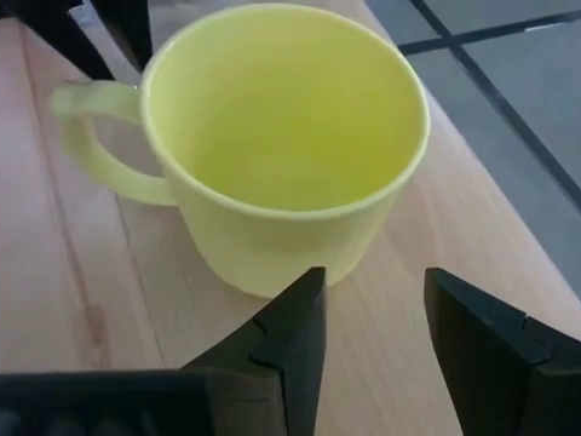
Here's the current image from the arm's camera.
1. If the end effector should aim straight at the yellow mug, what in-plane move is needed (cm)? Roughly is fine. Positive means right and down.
-4, -4
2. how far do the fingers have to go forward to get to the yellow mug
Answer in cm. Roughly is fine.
7
